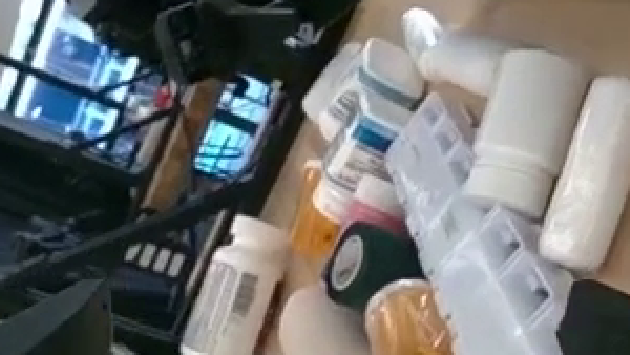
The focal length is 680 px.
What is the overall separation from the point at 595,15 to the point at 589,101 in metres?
0.074

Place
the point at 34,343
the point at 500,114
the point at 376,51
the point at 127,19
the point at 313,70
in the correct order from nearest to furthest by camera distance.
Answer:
the point at 34,343, the point at 500,114, the point at 376,51, the point at 127,19, the point at 313,70

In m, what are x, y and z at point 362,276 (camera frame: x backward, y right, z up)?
(-0.355, 0.024, -0.051)

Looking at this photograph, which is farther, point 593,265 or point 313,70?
point 313,70

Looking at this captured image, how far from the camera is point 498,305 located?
28.4 centimetres

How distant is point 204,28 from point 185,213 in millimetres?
306

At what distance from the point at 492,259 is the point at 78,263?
585 mm

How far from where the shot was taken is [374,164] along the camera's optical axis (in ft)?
1.468

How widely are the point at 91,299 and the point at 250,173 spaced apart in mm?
672

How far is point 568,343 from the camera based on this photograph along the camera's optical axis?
107 mm

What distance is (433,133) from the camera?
398 mm

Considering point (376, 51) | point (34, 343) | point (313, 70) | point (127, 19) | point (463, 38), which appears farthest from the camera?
point (313, 70)

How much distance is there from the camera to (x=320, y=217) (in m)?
0.505

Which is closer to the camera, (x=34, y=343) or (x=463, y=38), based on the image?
(x=34, y=343)

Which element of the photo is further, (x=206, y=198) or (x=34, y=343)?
(x=206, y=198)

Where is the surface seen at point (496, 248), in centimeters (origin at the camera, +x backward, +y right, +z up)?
(-30.2, 7.9, -3.1)

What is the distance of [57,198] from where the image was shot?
10.093ft

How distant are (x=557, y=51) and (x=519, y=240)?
0.116m

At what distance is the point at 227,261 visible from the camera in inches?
23.37

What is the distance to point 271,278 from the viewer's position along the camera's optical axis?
59.3 centimetres

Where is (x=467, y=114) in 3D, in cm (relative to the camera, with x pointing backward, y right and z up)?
(-41.1, 9.0, 3.7)

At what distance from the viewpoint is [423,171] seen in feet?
1.278

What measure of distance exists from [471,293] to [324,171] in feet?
0.628
